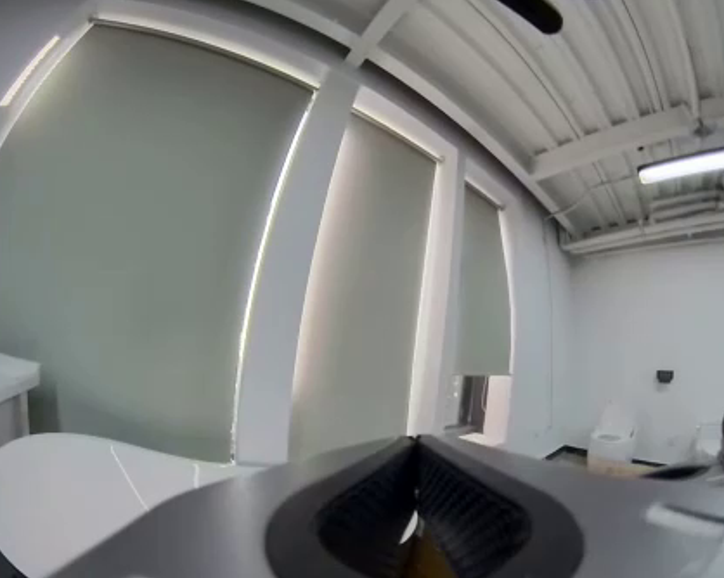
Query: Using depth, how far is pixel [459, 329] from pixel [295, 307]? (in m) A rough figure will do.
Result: 1.2 m.
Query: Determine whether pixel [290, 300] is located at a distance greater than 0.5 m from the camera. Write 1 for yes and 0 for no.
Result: 1
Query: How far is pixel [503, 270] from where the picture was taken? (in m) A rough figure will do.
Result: 2.0 m.
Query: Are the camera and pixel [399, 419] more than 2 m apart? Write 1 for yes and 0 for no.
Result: 0
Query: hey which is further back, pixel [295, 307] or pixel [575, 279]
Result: Pixel [575, 279].
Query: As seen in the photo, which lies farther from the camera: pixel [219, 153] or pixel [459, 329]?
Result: Pixel [459, 329].
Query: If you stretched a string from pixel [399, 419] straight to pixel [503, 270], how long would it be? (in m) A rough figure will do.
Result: 1.5 m.
